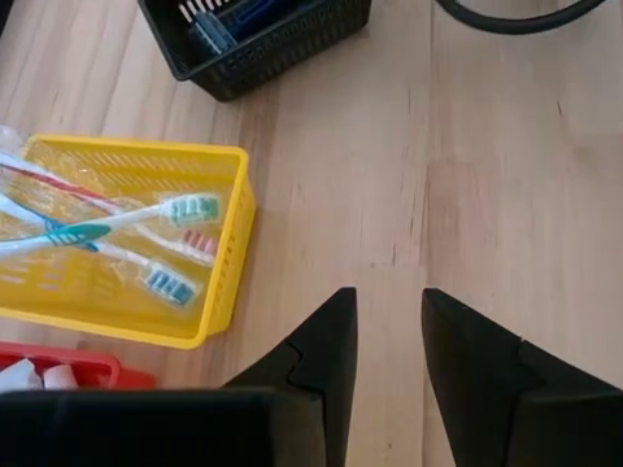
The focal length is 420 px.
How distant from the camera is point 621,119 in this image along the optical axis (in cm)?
25.5

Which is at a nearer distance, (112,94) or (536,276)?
(536,276)

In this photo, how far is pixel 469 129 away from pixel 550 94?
61 mm

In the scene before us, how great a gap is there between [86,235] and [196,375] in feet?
0.355

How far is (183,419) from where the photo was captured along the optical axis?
3.6 cm

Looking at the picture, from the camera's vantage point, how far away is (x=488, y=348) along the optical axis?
69 mm

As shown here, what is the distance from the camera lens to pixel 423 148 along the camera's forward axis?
28.1 cm

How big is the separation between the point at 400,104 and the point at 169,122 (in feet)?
0.583

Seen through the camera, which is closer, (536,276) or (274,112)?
(536,276)

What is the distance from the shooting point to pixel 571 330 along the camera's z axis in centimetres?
22.6

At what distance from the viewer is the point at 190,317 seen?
0.272 metres

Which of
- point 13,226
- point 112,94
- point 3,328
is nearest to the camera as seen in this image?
point 13,226

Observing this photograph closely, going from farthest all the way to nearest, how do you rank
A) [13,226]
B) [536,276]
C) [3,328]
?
[3,328] > [13,226] > [536,276]

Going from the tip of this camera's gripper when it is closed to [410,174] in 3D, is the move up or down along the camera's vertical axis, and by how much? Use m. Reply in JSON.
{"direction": "up", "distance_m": 0.060}

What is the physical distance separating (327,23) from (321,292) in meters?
0.187

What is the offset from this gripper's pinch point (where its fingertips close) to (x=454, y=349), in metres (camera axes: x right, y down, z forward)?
(0.006, 0.002, -0.031)

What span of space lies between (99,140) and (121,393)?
0.270 metres

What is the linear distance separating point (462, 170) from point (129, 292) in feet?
0.777

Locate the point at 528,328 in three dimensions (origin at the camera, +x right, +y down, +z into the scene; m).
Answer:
(0.127, 0.056, 0.232)

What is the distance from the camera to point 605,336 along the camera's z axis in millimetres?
221

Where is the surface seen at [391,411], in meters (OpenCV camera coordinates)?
(0.046, 0.103, 0.237)

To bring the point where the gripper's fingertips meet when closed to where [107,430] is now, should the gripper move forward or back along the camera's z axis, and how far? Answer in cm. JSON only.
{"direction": "back", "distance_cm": 7.1}

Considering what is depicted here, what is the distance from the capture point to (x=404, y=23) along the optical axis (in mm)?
316

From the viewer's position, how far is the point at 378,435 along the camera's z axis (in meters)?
0.235

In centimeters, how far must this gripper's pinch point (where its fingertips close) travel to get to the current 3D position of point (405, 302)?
15.2

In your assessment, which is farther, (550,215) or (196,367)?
(196,367)

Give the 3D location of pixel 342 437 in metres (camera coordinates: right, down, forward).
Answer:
(0.006, 0.040, 0.081)
